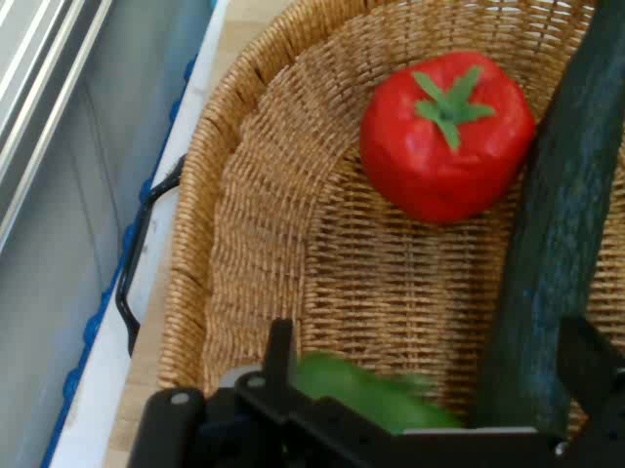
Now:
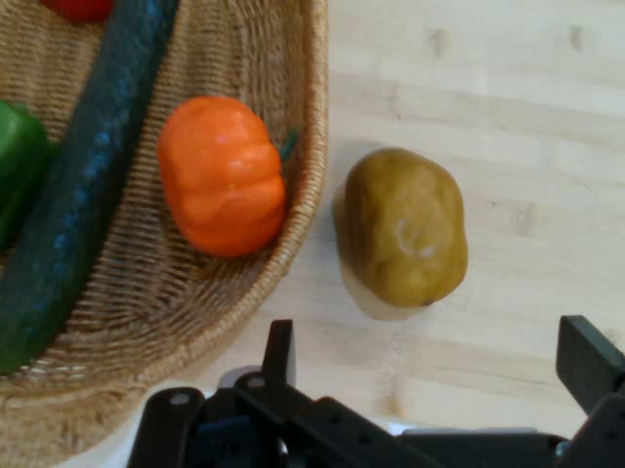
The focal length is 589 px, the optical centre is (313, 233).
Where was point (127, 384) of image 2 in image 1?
out of view
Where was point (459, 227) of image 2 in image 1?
out of view
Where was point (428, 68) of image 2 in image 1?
out of view
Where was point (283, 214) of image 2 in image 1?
out of view
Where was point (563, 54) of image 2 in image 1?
out of view
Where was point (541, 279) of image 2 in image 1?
out of view
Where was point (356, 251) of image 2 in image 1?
out of view
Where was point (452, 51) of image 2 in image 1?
out of view
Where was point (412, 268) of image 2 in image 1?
out of view
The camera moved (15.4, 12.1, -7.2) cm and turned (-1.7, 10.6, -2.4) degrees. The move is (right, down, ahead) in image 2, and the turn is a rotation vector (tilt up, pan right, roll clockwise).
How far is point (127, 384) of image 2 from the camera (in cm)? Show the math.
In image 1: out of view, so can't triangulate
Depth by eye ≈ 25.0 cm
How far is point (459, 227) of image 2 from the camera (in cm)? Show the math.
In image 1: out of view, so can't triangulate
Depth by eye ≈ 31.7 cm
